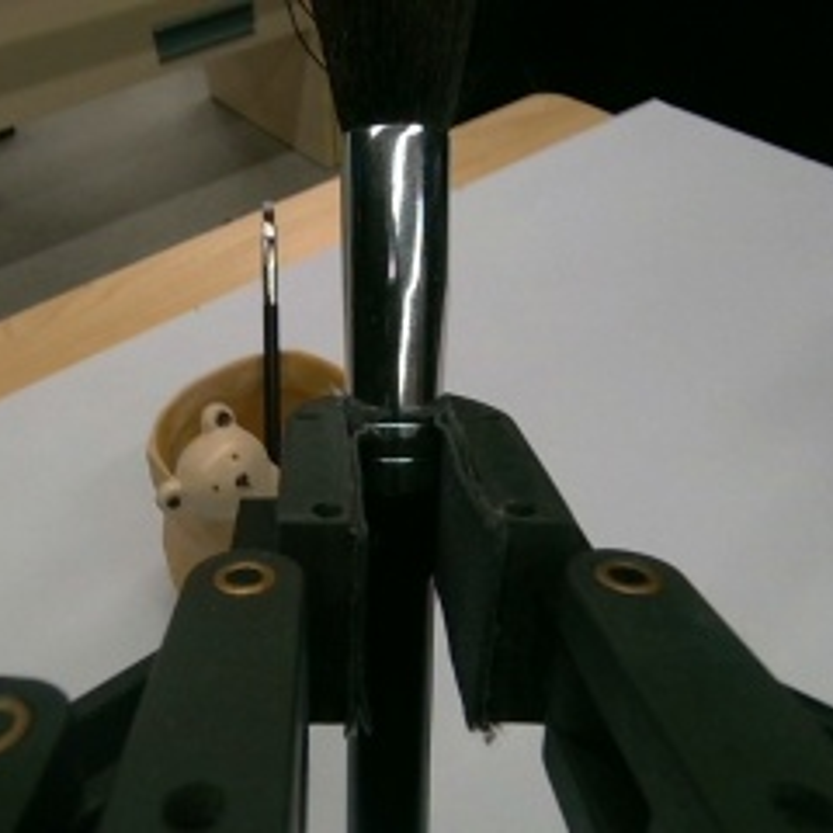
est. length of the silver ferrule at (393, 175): 1.3 in
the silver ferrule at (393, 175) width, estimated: 0.4 in
